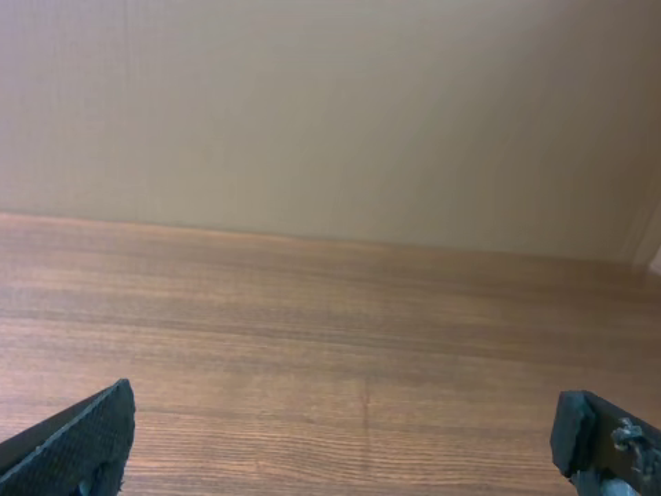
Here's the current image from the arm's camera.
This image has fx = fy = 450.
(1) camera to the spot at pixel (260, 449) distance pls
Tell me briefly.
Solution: About 309 millimetres.
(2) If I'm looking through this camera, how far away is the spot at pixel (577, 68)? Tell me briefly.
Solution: It's roughly 558 millimetres from the lens.
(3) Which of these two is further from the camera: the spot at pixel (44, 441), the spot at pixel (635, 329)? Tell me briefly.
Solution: The spot at pixel (635, 329), it's more distant.
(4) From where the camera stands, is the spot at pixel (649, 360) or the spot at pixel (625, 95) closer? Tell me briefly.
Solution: The spot at pixel (649, 360) is the nearer one.
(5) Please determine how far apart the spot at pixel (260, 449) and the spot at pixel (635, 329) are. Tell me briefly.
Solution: They're about 445 millimetres apart.
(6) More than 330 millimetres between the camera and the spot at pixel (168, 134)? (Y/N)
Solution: Y
